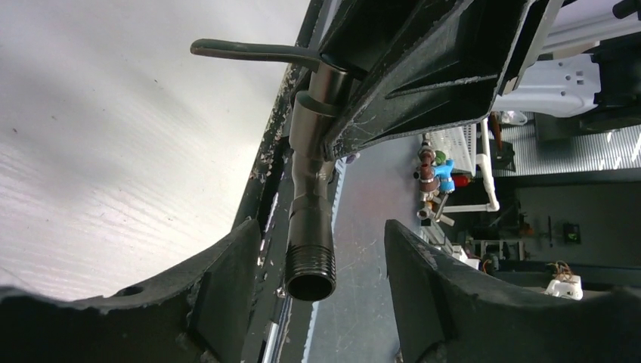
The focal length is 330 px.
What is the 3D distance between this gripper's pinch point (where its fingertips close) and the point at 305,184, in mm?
20

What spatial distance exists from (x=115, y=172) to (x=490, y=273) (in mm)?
987

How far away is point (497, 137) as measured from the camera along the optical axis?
11.252ft

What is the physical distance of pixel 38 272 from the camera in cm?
18.9

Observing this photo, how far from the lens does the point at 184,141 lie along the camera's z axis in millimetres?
275

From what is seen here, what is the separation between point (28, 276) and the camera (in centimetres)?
18.5

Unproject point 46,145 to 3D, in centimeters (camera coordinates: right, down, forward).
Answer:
(-16.9, -2.2, 19.6)

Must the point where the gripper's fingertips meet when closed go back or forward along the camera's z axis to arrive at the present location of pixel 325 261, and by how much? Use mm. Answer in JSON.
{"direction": "back", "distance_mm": 27}

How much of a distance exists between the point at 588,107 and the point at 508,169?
4.084m

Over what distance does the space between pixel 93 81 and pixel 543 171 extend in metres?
4.493

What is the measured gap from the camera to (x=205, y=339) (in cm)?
7.9

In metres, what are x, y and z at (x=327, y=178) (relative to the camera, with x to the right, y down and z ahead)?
(0.001, -0.002, 0.161)

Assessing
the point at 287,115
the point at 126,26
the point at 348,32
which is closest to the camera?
the point at 348,32

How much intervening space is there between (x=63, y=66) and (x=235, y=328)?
20.9 centimetres

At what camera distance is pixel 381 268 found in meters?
0.589

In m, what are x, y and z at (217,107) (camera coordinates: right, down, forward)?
(-0.102, -0.071, 0.308)

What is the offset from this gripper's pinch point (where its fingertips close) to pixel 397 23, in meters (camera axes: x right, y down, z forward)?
(0.035, -0.092, 0.000)

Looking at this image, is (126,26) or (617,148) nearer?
(126,26)

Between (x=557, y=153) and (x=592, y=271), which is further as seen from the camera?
(x=557, y=153)

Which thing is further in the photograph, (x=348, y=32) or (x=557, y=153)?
(x=557, y=153)

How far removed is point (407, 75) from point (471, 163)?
0.907 m

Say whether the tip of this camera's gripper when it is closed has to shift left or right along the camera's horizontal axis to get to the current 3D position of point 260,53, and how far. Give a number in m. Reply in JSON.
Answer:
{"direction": "left", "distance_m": 0.026}

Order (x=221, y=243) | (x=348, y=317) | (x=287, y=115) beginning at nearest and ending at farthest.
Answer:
(x=221, y=243) < (x=287, y=115) < (x=348, y=317)

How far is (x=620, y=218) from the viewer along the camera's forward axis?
13.500 ft

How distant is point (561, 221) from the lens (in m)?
4.813

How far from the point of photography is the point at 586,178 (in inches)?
141.82

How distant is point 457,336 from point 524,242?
6.080 meters
